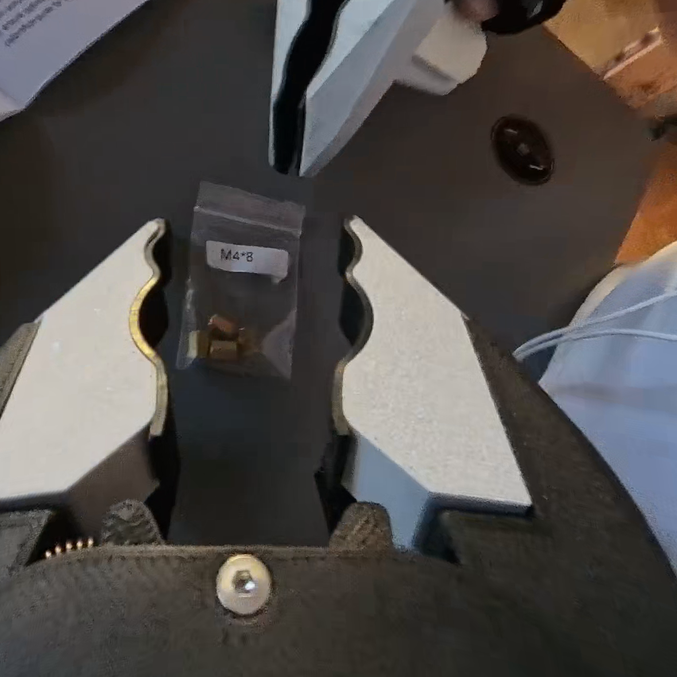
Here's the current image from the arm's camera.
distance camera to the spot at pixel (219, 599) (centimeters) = 5.3
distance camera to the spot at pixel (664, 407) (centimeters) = 16.3
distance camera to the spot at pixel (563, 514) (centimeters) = 7.1
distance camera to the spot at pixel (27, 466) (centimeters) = 6.3
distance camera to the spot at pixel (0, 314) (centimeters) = 12.0
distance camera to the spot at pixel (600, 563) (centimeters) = 6.7
